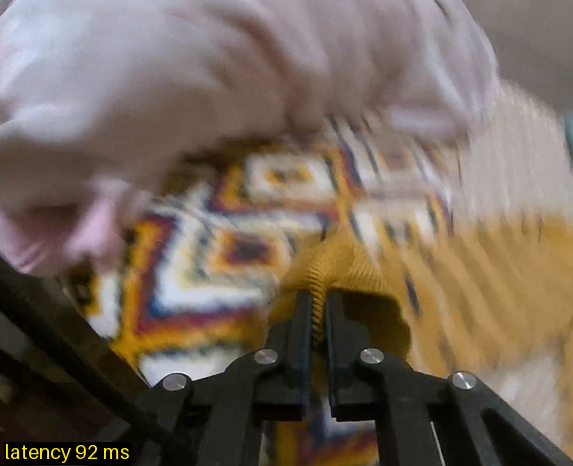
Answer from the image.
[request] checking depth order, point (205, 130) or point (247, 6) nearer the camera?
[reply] Point (247, 6)
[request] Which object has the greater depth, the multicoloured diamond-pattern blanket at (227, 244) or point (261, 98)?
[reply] Point (261, 98)
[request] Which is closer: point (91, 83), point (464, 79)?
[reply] Point (91, 83)
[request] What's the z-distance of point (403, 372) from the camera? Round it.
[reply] Roughly 7 cm
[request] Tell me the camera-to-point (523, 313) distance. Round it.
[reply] Roughly 20 cm
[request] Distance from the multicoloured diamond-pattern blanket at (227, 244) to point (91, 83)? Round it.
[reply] Roughly 15 cm
